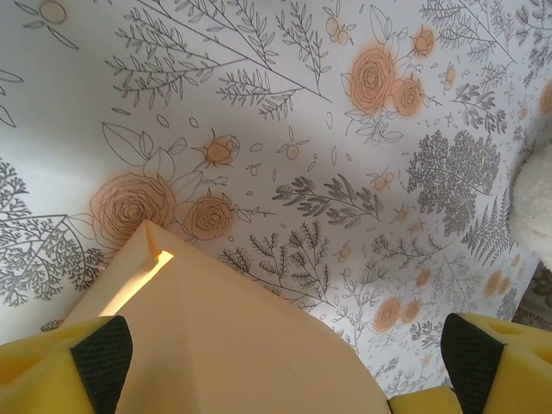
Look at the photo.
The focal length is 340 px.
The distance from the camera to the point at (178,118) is 0.17 meters.
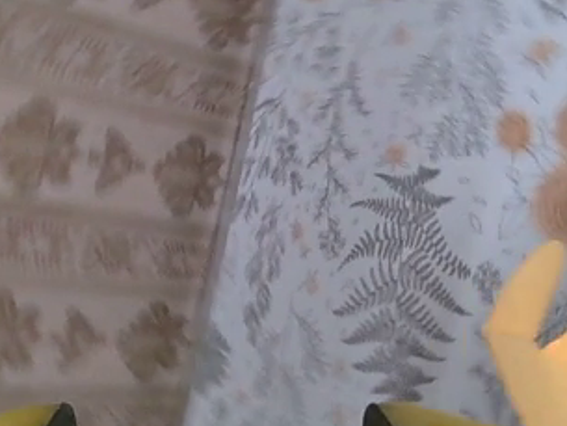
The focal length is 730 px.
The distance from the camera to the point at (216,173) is 0.61 meters.
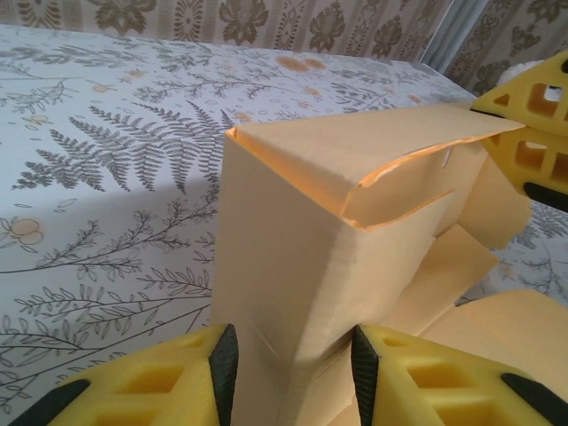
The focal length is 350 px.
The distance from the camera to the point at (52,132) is 0.21 meters.
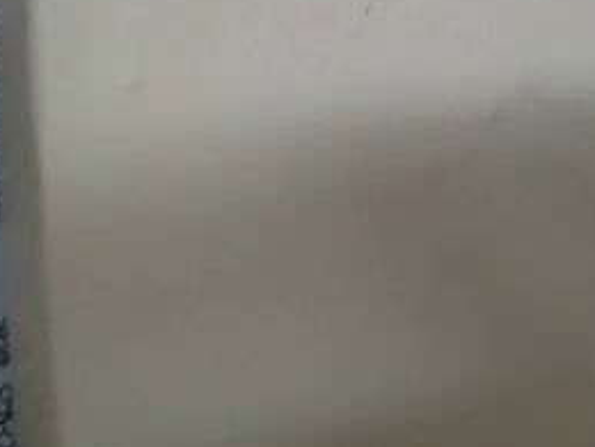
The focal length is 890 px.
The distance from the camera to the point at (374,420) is 0.08 meters.
